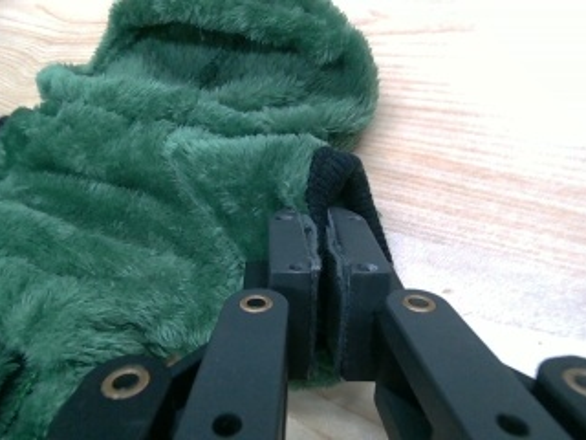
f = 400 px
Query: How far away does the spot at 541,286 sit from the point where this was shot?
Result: Estimated at 3.9 inches.
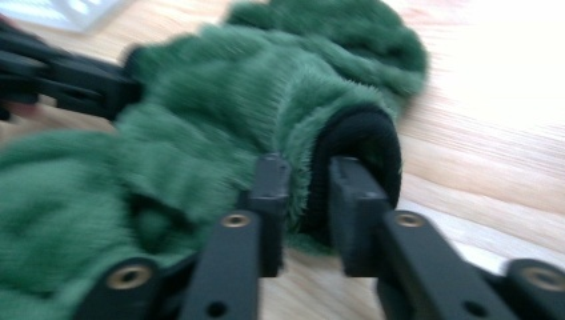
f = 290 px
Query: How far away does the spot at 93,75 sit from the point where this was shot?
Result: Estimated at 6.1 inches.
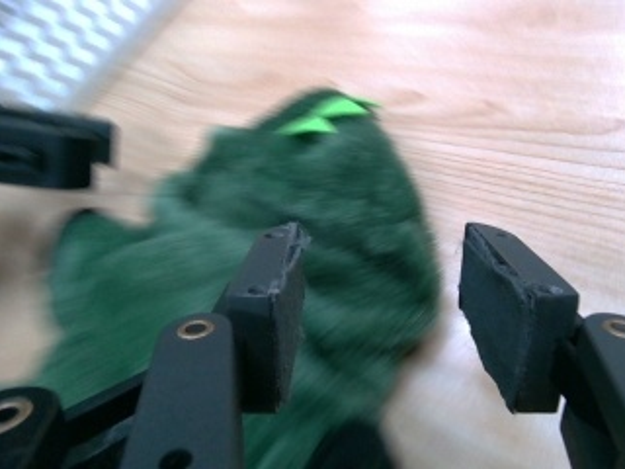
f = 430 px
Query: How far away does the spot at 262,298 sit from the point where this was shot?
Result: Estimated at 2.8 inches.
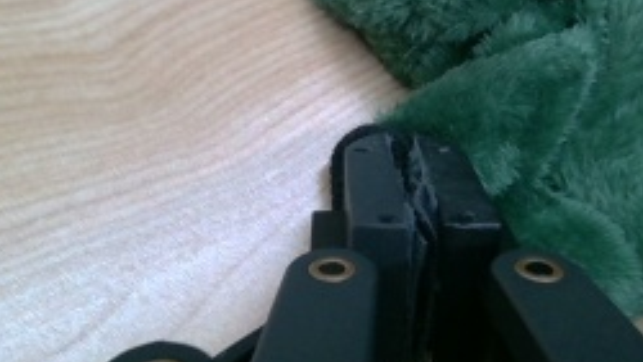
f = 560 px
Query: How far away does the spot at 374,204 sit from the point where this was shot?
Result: Estimated at 3.2 inches.
